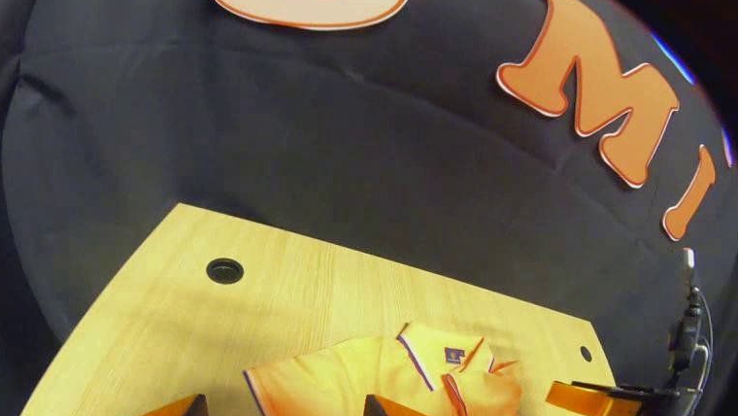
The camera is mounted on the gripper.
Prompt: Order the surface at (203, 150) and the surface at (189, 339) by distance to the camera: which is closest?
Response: the surface at (189, 339)

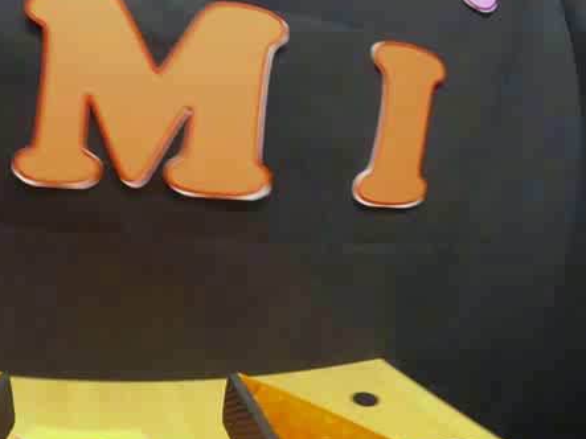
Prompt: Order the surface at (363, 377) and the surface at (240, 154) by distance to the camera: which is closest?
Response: the surface at (240, 154)

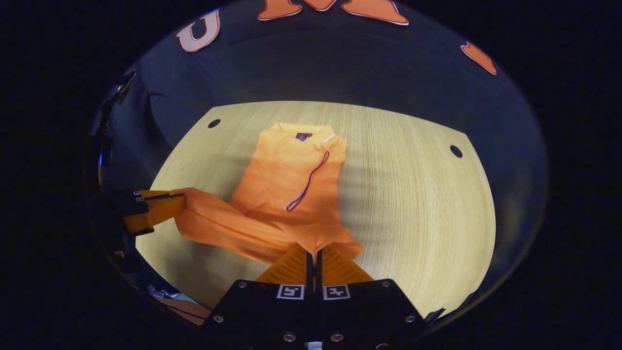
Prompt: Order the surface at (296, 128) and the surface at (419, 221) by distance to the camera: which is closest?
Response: the surface at (419, 221)

